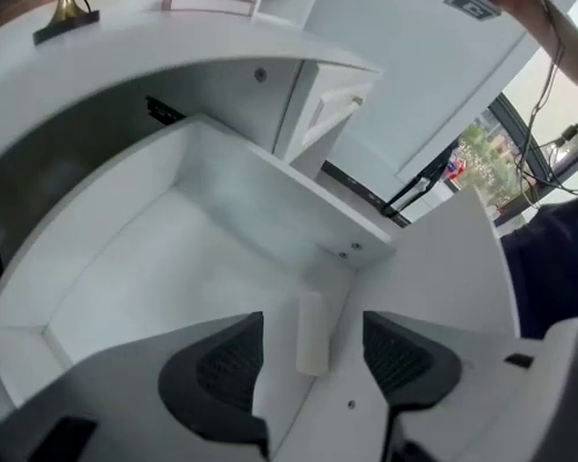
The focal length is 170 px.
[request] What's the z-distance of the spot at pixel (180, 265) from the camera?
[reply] About 18.9 centimetres.
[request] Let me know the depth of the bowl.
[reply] Can't see any bowl.
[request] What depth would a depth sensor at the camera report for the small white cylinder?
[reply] About 18.0 centimetres.
